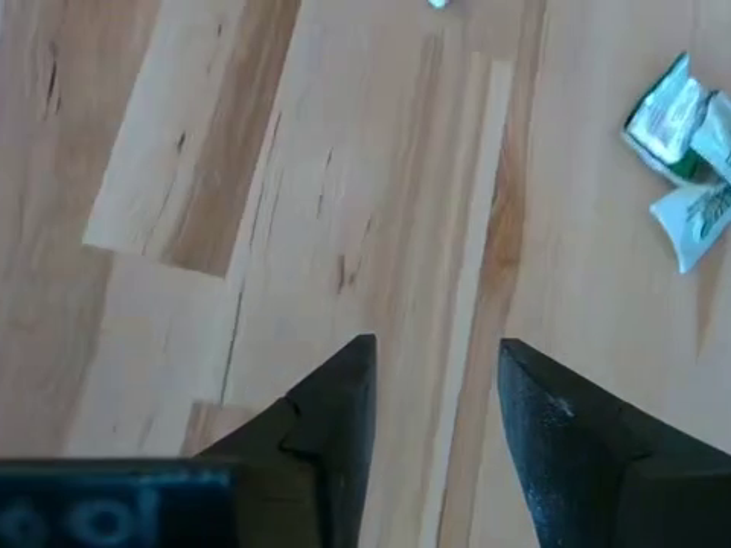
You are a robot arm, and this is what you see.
Is it pixel column 143, row 390 or pixel column 611, row 128 that's farther from the camera? pixel column 611, row 128
Say the depth of pixel column 466, row 215. 0.185 m
depth of pixel column 60, row 323 0.152 m
Camera distance of pixel column 577, row 136? 0.201 m
What is the distance between the camera and pixel column 178, row 334? 0.158 m
